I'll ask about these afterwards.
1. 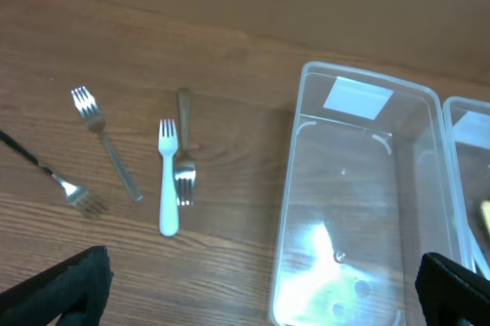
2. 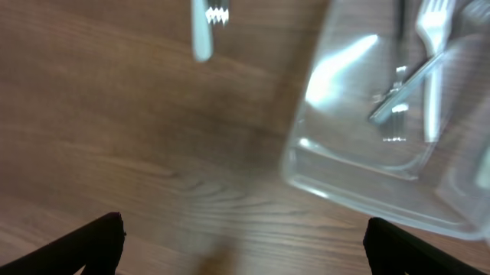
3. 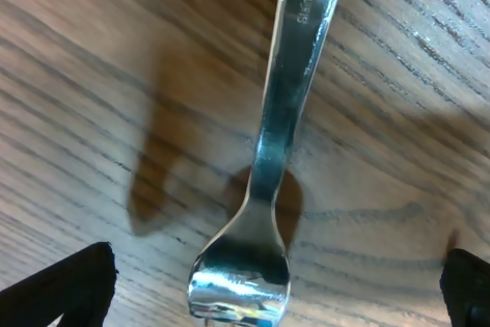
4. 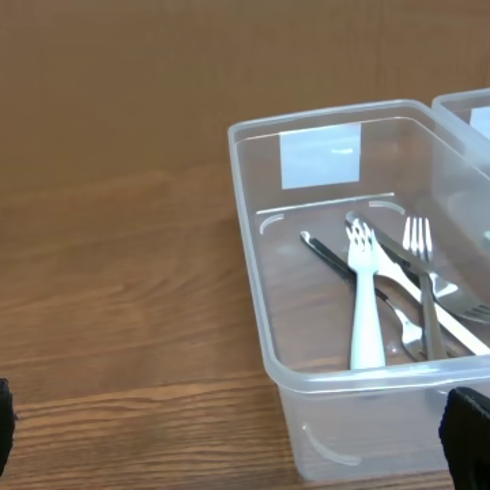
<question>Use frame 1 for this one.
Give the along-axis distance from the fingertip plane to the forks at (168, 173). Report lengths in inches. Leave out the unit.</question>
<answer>10.9</answer>
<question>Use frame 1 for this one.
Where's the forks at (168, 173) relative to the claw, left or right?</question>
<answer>left</answer>
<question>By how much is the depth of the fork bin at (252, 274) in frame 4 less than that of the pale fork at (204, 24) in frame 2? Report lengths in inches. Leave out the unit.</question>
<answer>1.9</answer>
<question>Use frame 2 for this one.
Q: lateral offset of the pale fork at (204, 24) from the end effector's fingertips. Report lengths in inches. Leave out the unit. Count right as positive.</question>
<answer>-1.9</answer>
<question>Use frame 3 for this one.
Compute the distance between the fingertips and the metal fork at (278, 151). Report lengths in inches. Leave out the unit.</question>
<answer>1.3</answer>
